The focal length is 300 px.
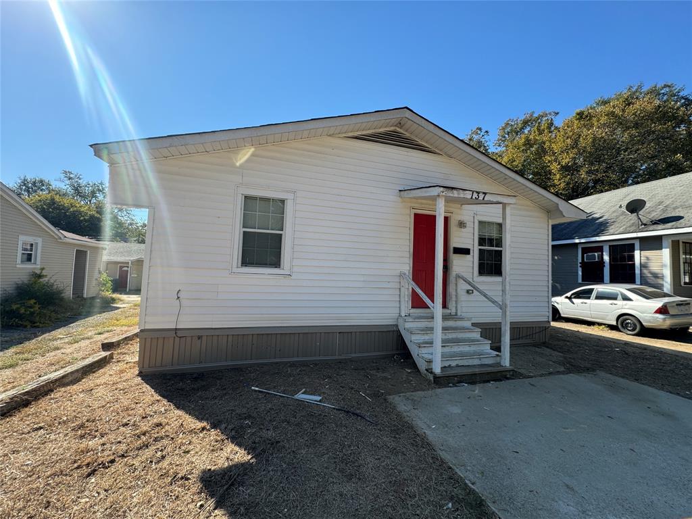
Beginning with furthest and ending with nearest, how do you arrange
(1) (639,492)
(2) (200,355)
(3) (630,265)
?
(3) (630,265)
(2) (200,355)
(1) (639,492)

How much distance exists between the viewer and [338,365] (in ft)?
17.6

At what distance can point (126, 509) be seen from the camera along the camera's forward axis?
2.18 m

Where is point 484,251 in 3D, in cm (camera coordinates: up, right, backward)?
(18, 314, -691)

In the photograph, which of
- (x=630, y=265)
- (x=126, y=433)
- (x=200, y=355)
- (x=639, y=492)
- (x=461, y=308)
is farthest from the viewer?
(x=630, y=265)

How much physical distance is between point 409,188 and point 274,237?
2.79 m

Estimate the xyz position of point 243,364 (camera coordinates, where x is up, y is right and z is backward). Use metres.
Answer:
(-1.77, -1.72, -5.13)

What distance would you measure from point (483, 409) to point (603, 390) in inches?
90.5

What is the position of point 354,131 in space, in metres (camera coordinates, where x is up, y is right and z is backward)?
(2.43, 0.16, -5.79)

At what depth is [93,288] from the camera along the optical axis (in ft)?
55.3

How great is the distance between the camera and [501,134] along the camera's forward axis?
91.6ft

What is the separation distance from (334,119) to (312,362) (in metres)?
4.30

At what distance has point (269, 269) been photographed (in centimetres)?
532

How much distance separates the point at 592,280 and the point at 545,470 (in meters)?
13.1

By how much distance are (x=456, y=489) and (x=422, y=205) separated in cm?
487

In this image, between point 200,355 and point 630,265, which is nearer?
point 200,355

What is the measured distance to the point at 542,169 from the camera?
22016mm

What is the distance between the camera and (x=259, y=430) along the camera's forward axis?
3.19 metres

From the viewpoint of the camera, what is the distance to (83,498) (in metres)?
2.27

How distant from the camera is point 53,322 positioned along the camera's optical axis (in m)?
9.91

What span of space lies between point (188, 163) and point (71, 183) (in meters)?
61.1

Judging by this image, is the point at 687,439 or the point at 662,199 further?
the point at 662,199

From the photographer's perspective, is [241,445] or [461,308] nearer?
[241,445]
